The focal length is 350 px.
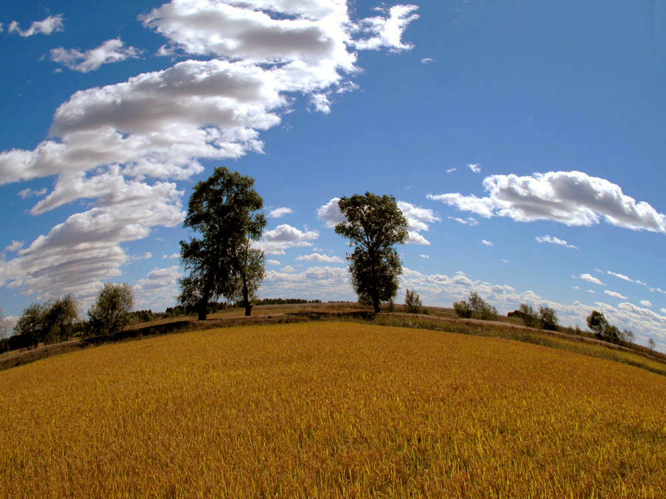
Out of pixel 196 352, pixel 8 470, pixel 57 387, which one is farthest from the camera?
pixel 196 352

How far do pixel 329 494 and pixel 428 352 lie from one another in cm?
1184

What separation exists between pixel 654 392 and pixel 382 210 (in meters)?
37.3

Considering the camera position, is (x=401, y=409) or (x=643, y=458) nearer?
(x=643, y=458)

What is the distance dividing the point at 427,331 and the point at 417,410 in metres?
21.1

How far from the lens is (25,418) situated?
370 inches

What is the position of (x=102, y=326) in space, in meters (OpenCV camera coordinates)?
(-40.09, 13.38, 60.34)

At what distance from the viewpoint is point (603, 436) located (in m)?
5.98

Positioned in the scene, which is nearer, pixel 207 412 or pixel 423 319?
pixel 207 412

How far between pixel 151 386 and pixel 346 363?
6.16m

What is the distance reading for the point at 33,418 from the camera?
940 centimetres

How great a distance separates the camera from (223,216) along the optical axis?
128 ft

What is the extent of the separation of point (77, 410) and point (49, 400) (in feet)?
9.42

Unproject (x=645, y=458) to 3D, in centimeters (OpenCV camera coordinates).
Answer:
(463, 310, 514)

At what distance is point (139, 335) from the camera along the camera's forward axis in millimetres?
29495

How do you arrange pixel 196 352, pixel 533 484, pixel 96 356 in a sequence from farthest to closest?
1. pixel 96 356
2. pixel 196 352
3. pixel 533 484

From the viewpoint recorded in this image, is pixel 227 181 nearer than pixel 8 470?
No

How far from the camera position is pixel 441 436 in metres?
5.77

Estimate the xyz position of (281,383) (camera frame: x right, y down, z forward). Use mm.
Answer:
(-1431, 3699, 9553)

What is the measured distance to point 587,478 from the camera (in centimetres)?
447

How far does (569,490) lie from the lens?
13.6ft

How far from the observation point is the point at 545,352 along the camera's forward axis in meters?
18.6

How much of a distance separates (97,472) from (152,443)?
0.89 metres
